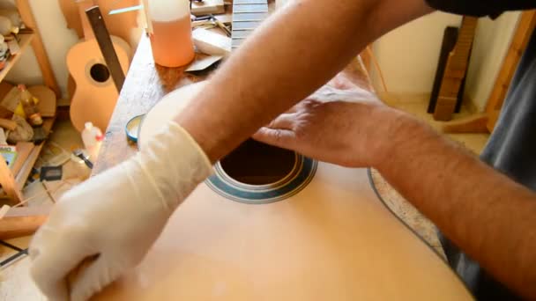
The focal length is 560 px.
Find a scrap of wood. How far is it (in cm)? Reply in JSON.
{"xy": [466, 125], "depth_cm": 265.5}
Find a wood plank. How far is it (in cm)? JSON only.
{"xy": [455, 71], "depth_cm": 262.7}
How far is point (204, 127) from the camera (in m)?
1.257
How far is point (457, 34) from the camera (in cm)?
256.8
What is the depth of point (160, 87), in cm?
171.6
